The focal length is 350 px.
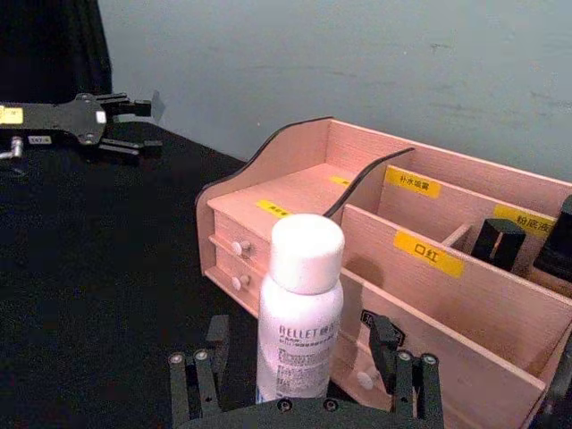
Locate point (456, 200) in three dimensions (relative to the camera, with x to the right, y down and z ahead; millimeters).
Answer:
(137, -11, 279)

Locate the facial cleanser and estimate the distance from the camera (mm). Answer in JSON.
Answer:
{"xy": [298, 313], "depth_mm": 164}

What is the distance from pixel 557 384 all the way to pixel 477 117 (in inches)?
11.68

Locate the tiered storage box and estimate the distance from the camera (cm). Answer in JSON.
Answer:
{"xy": [295, 193], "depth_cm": 35.2}

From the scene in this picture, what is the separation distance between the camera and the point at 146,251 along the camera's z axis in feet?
1.29

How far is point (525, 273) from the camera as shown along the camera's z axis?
259mm

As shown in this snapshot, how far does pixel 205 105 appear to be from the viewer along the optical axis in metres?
0.70

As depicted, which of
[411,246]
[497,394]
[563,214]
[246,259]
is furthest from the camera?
[246,259]

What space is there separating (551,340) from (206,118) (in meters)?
0.65

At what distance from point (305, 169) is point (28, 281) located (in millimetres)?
307

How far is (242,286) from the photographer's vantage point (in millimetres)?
335

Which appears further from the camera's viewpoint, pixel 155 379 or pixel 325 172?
pixel 325 172

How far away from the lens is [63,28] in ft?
2.70

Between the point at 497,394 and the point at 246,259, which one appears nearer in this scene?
the point at 497,394

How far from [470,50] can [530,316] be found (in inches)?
11.04

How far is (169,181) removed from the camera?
56.3cm

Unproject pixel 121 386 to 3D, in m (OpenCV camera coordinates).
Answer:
(-0.116, 0.123, 0.249)

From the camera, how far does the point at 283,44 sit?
1.700 feet

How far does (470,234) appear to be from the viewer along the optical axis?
0.28 metres
